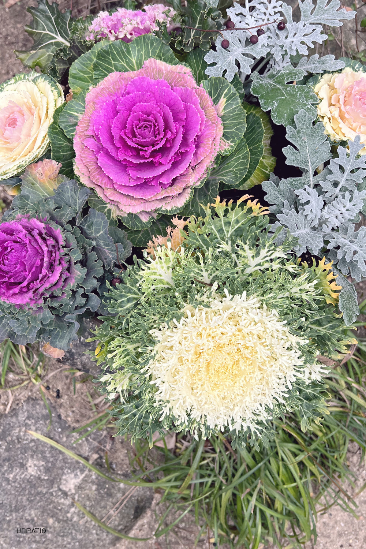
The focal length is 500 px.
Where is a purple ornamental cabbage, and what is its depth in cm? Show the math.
Position in the image: (147, 138)
Endpoints: (109, 204), (187, 68)
Apparent span = √((187 − 109)² + (204 − 68)²) = 157 px
Actual span ≈ 14.5 cm
Distance from the camera = focal length × actual span / apparent span = 500 × 14.5 / 157 = 46.2 cm
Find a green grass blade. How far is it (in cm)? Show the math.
Position in the image: (108, 527)
Endpoints: (72, 501), (148, 541)
Apparent span = √((148 − 72)² + (541 − 501)²) = 86 px
Actual span ≈ 11.8 cm
Distance from the camera = focal length × actual span / apparent span = 500 × 11.8 / 86 = 68.6 cm
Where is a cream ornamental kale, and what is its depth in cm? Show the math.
Position in the image: (218, 329)
Endpoints: (108, 397), (330, 263)
Apparent span = √((330 − 108)² + (397 − 263)²) = 259 px
Actual span ≈ 23.8 cm
Distance from the camera = focal length × actual span / apparent span = 500 × 23.8 / 259 = 45.9 cm
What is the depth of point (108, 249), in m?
0.507
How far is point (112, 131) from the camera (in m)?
0.456
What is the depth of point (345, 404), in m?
0.703
